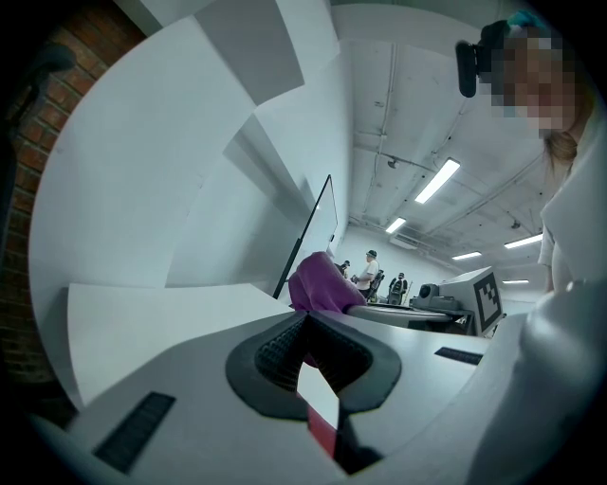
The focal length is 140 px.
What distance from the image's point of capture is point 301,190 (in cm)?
104.0

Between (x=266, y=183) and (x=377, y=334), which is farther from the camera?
(x=266, y=183)

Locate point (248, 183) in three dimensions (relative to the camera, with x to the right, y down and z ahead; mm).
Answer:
(-320, -330, 761)

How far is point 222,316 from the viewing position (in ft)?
1.285

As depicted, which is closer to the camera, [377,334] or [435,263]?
[377,334]

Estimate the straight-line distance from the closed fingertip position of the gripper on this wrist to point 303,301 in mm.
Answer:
45

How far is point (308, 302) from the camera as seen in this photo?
0.147 m

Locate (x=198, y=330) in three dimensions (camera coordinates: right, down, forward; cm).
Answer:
(-27.2, 23.1, 28.2)

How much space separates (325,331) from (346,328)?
0.053 feet

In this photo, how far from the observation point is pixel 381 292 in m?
4.008

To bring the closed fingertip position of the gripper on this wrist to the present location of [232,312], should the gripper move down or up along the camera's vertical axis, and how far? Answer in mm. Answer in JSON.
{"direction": "down", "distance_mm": 204}

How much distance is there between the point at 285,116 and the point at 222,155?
36.9cm

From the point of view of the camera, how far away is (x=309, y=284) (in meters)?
0.140

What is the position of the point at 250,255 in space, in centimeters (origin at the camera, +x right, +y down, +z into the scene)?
(-39.9, 11.1, 102.1)

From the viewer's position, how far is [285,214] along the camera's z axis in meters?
1.248

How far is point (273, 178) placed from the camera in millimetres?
931

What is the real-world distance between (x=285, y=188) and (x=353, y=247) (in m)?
3.898

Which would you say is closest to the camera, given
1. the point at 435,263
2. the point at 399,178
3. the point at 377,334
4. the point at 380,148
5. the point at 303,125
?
the point at 377,334

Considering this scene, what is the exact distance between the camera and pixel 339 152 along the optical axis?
157.1cm

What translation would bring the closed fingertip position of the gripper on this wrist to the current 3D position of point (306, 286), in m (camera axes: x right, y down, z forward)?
(-0.006, -0.005, 0.035)

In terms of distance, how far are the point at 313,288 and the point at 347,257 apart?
454.6 centimetres

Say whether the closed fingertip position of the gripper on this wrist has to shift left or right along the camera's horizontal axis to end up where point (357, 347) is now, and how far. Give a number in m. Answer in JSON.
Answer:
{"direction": "right", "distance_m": 0.018}

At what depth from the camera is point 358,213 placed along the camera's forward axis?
173.94 inches

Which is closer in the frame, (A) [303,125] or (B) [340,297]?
(B) [340,297]

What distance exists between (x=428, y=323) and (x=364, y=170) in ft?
10.231

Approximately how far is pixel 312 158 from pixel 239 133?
618 millimetres

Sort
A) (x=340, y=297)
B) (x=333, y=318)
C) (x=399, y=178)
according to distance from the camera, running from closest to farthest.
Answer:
1. (x=333, y=318)
2. (x=340, y=297)
3. (x=399, y=178)
